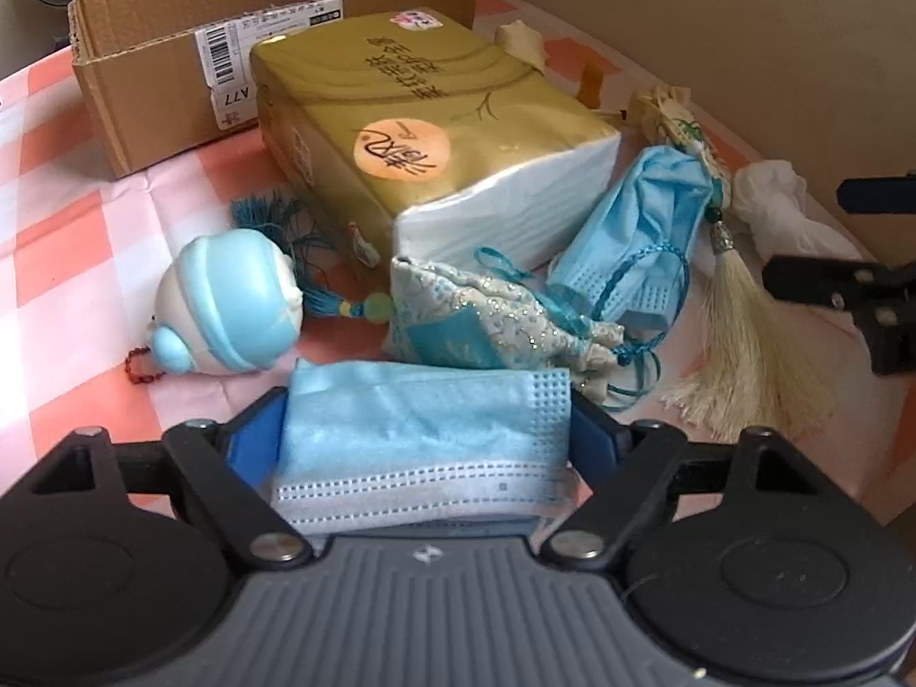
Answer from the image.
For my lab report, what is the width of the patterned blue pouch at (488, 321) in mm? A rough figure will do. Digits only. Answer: 25
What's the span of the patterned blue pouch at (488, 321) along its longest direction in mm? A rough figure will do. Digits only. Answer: 68
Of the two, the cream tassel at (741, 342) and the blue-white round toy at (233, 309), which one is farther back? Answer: cream tassel
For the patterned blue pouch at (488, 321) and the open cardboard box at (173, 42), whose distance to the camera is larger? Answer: open cardboard box
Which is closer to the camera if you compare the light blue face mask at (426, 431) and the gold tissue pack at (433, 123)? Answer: light blue face mask
